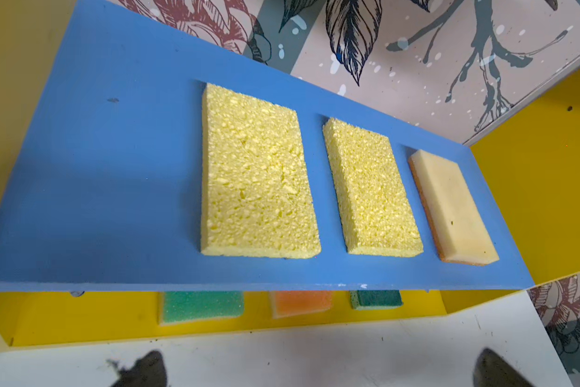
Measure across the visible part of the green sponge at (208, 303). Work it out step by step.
True size ≈ 7.0 cm
Endpoints: (159, 309), (243, 300)
Size in the image = √((243 - 159)² + (309 - 300)²) = 84 px
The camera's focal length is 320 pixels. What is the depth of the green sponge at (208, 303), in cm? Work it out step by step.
Depth = focal length · true size / size in the image = 320 · 7.0 / 84 = 26.7 cm
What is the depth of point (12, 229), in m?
0.143
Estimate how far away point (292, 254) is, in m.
0.207
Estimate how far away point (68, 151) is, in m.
0.172
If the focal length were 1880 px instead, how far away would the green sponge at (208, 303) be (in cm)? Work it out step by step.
Depth = focal length · true size / size in the image = 1880 · 7.0 / 84 = 156.7 cm
